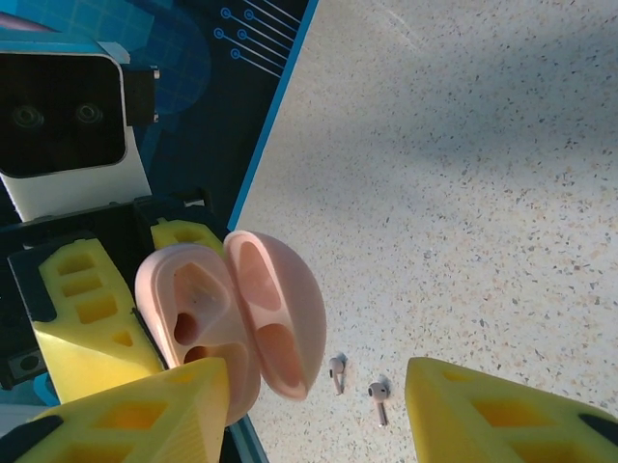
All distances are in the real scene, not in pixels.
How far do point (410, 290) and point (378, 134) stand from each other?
0.18 meters

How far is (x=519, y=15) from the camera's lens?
0.29m

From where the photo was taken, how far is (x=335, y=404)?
1.156ft

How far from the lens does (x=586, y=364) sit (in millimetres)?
198

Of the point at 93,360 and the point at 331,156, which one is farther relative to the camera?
the point at 331,156

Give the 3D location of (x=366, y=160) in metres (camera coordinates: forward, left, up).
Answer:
(0.413, -0.061, 0.082)

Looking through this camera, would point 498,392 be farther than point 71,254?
No

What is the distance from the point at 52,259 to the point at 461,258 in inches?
9.95

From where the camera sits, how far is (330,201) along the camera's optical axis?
0.45 metres

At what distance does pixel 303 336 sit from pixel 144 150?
26.72 inches

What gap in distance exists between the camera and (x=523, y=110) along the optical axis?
0.27 m

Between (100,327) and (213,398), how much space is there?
42 millimetres

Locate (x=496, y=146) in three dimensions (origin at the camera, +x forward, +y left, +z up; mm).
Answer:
(280, -139, 67)

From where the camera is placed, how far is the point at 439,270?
294 millimetres

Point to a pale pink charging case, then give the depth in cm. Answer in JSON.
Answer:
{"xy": [198, 318], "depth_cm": 10.1}

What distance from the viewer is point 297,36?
0.73 meters

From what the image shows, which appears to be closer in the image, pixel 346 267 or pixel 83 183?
pixel 83 183

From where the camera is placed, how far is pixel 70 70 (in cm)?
12.4
